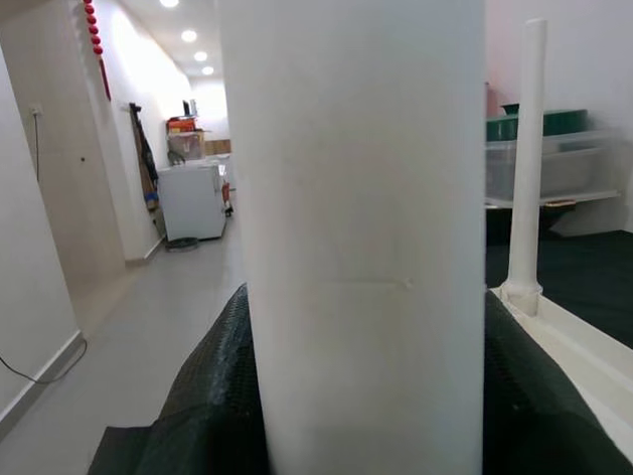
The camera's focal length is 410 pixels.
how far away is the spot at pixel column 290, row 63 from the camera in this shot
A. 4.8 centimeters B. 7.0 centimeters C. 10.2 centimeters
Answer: B.
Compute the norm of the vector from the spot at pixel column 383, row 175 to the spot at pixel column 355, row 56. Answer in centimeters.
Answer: 2.1 centimeters
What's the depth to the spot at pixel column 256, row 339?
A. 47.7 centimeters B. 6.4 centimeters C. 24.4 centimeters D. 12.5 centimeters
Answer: B.
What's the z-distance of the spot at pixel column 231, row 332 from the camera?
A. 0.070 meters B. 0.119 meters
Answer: A.
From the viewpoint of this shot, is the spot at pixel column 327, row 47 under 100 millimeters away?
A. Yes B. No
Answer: A.
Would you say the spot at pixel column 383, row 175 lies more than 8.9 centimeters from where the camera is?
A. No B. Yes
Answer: A.
